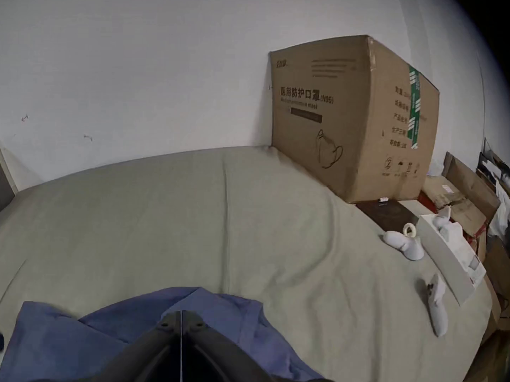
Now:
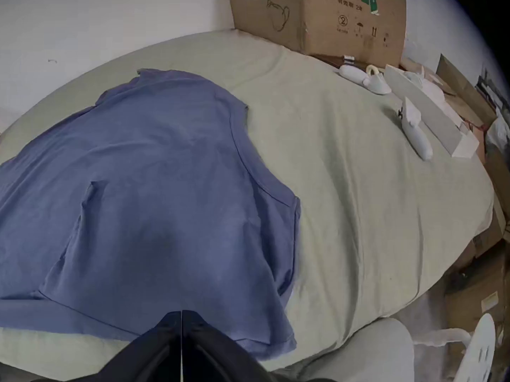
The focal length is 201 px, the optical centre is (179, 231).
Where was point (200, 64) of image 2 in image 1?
[257, 213]
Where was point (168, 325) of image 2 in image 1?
on the gripper
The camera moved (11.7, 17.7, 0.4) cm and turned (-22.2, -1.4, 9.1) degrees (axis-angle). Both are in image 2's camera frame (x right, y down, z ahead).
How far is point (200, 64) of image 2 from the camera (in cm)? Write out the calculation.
Match in image 1: (257, 213)
Lens distortion: too large to triangulate
Depth ≈ 38.0 cm
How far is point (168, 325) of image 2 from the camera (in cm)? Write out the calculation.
Match in image 1: it moves with the camera, so can't triangulate
Depth ≈ 8.9 cm
